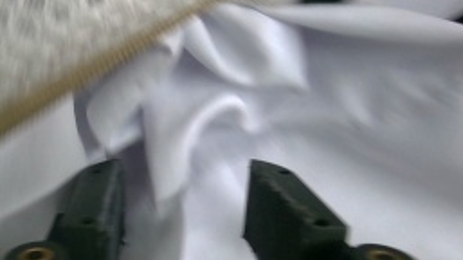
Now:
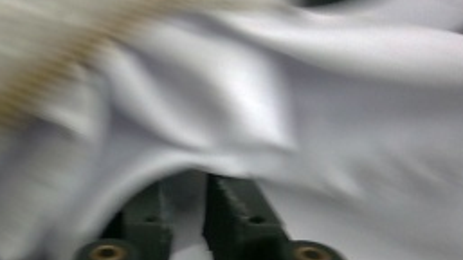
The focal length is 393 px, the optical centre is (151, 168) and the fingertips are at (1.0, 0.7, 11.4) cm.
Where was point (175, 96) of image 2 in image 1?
[231, 51]
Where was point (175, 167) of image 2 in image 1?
[223, 108]
